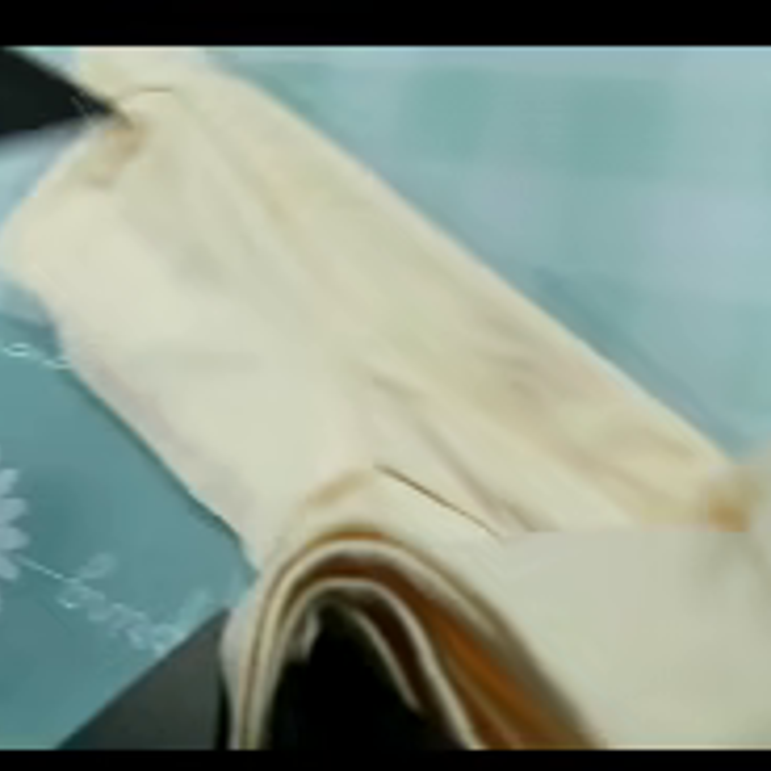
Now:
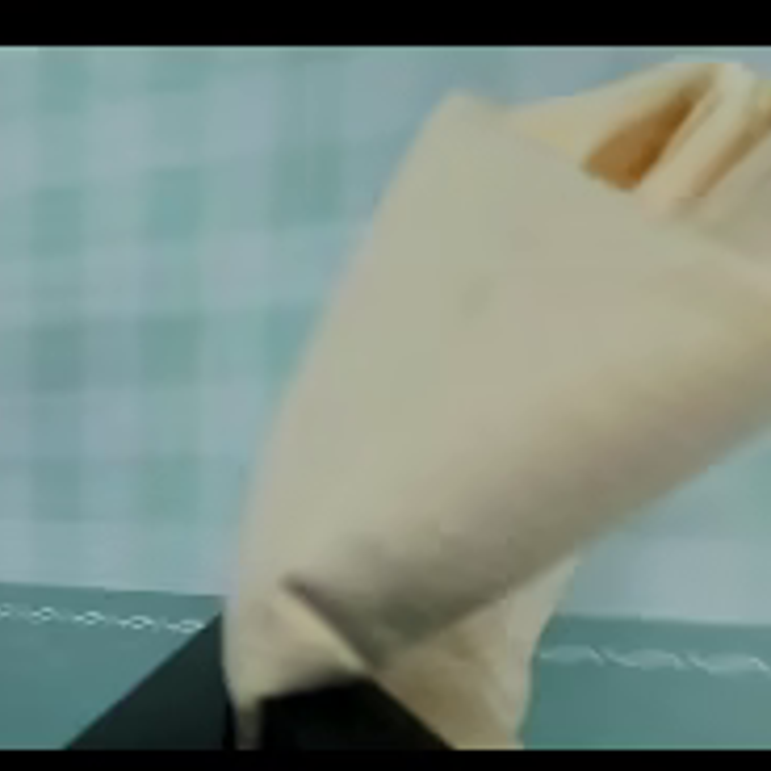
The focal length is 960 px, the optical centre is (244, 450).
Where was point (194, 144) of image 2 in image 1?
out of view
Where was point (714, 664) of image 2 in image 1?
out of view
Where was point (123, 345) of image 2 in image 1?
[351, 102]
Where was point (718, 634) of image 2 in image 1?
out of view
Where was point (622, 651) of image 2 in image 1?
out of view
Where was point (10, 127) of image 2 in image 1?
out of view
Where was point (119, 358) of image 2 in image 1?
[341, 117]
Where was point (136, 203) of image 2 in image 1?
out of view
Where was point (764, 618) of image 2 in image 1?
out of view
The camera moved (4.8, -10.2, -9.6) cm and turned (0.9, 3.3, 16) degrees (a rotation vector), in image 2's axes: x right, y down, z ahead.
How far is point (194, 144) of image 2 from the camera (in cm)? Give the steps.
In image 1: out of view, so can't triangulate
Depth by eye ≈ 51.9 cm
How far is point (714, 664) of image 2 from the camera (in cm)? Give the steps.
In image 1: out of view, so can't triangulate
Depth by eye ≈ 42.7 cm
